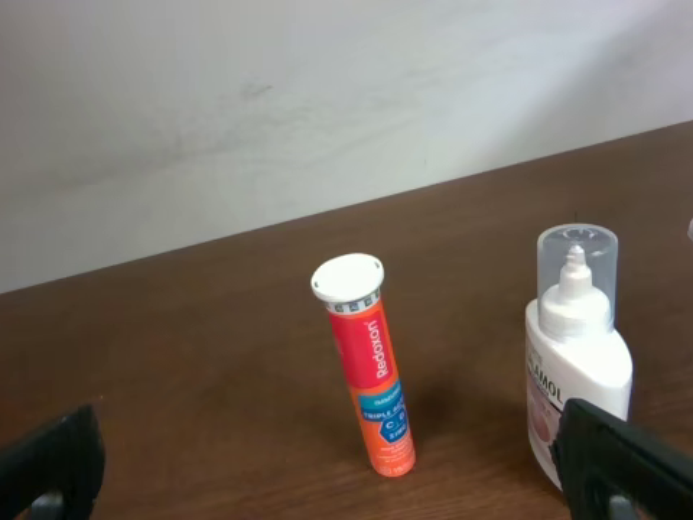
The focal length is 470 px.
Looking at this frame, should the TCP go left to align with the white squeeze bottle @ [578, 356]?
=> no
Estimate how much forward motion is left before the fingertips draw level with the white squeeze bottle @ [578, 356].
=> Something like 0.091 m.
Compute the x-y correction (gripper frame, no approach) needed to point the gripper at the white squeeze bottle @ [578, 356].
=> You'd move 0.105 m right and 0.052 m down.
